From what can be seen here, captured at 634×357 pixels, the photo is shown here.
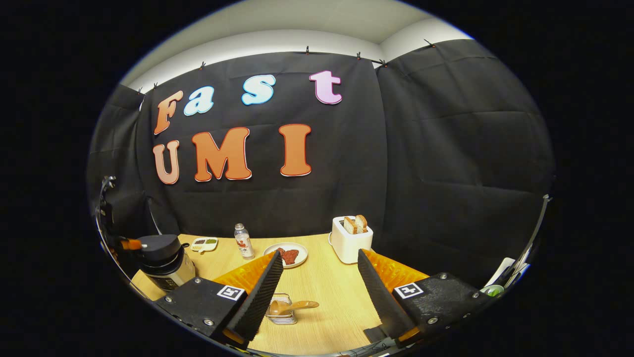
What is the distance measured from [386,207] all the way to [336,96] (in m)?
0.815

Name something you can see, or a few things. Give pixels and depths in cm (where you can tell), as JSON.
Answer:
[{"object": "chopstick holder", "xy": [282, 319]}, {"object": "tabletop", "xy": [322, 282], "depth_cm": 43.4}, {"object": "rice cooker", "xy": [164, 258]}]

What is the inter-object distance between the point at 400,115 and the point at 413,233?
2.522ft

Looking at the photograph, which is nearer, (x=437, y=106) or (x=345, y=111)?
(x=437, y=106)

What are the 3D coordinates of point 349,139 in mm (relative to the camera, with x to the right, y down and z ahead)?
(176, -266, 835)

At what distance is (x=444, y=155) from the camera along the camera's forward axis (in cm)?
55.3

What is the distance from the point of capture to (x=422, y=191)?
2.226 feet

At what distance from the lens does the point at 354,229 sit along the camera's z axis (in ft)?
1.717

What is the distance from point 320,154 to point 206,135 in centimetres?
65.8

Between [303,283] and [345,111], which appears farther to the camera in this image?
[345,111]

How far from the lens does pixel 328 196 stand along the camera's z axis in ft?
2.830

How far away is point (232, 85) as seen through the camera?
0.663 meters

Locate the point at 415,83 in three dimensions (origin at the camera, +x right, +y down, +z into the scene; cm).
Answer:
(56.3, -64.4, 60.6)

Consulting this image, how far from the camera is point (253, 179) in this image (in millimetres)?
782

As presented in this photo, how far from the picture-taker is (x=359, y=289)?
14.97 inches

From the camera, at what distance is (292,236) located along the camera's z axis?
2.844 ft

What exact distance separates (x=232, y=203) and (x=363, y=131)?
2.868ft

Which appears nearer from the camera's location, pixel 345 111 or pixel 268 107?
pixel 268 107
